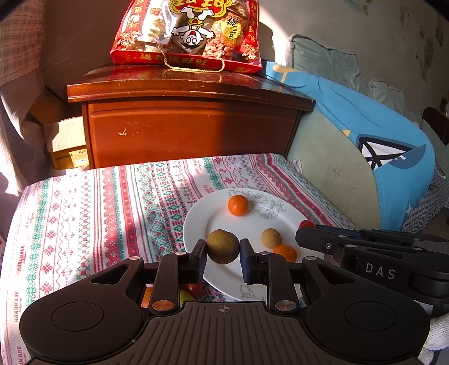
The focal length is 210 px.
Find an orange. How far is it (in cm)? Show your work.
Pixel: (237, 204)
Edge pixels: (238, 194), (238, 216)
Size in the image = 216 - 194 = 22 px
True size: about 3.1 cm
Depth = focal length * true size / size in the image = 210 * 3.1 / 22 = 29.6 cm
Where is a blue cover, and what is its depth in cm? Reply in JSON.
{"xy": [373, 127], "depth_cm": 29.6}
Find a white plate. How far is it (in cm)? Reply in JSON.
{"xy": [209, 214], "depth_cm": 30.6}
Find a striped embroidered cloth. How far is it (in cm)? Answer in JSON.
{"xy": [75, 225], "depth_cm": 24.5}
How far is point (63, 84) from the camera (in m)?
0.489
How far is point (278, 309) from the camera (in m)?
0.059
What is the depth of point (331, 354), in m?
0.037
